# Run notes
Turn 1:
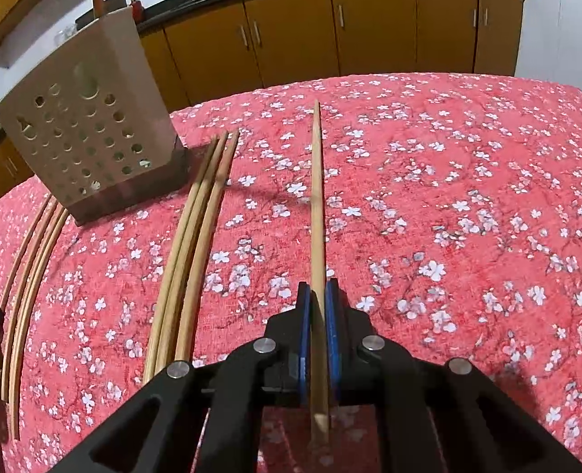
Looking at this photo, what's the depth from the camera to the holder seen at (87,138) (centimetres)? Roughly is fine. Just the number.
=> 15
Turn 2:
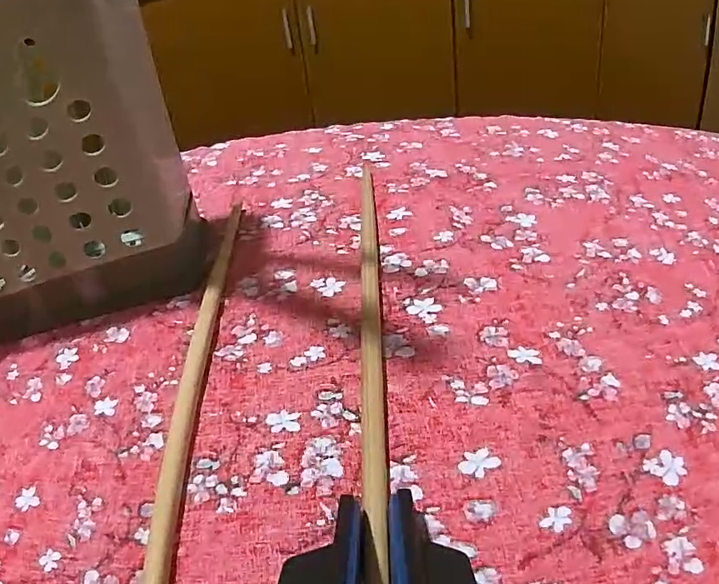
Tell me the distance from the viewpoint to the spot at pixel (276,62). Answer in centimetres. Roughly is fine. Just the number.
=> 121
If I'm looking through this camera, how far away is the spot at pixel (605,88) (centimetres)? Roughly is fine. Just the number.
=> 127
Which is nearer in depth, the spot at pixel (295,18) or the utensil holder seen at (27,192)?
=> utensil holder seen at (27,192)
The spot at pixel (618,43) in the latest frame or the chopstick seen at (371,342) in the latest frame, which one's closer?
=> chopstick seen at (371,342) in the latest frame
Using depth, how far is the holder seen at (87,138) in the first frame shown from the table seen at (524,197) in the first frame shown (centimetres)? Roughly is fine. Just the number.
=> 31
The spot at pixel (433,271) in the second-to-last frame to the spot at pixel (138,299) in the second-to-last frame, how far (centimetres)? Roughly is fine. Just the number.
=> 17
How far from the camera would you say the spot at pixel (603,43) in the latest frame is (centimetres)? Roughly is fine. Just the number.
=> 118
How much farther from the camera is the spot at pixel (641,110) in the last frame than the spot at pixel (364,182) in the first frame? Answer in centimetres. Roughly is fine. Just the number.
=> 114
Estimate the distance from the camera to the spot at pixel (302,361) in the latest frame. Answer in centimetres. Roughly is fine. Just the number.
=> 17
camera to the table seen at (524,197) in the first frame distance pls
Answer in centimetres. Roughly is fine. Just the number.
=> 14
